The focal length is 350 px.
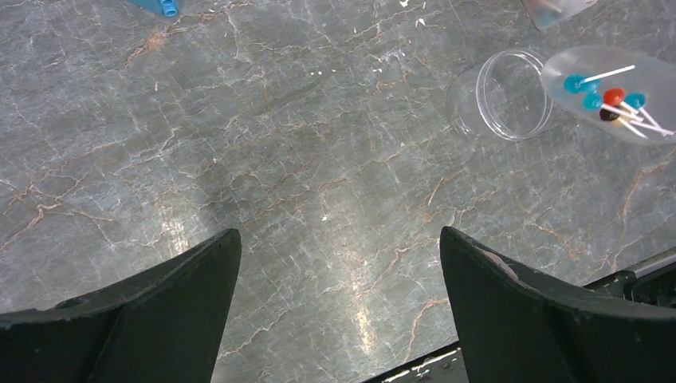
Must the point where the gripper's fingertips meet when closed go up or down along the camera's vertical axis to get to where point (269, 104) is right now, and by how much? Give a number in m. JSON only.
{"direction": "up", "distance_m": 0.095}

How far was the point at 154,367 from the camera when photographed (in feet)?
0.265

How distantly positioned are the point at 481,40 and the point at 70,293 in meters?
0.441

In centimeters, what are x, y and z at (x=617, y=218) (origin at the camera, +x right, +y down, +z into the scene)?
(35.1, 3.3, 43.6)

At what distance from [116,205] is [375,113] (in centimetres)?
23.1

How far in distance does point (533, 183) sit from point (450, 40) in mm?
186

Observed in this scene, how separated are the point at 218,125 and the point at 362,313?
213 mm

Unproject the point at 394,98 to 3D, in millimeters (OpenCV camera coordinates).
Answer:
(50, -92, 337)

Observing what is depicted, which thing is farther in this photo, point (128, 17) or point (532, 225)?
point (532, 225)

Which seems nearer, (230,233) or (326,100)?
(230,233)

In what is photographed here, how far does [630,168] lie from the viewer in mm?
445

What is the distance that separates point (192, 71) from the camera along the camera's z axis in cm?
27.9

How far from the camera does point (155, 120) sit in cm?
27.0

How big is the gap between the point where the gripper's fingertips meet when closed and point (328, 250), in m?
0.169

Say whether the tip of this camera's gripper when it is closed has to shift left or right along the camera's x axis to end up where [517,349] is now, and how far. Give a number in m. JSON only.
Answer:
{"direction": "right", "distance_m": 0.044}

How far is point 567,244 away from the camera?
1.338ft

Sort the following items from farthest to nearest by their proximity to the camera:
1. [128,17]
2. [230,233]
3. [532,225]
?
[532,225]
[128,17]
[230,233]

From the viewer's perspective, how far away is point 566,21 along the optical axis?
41.2 centimetres

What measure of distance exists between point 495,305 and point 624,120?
10.67 inches

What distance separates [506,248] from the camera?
379 millimetres

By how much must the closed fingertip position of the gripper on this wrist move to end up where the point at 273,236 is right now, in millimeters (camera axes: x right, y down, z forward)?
(-58, 19, 150)

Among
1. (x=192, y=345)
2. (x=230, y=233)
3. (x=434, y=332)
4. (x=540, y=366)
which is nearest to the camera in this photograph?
(x=540, y=366)

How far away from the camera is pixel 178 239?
0.901 feet

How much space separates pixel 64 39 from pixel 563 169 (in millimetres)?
501

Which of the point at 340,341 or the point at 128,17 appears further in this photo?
the point at 340,341

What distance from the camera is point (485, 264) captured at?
10.1 cm

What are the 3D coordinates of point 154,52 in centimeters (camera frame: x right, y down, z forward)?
(-15.0, -11.1, 27.0)
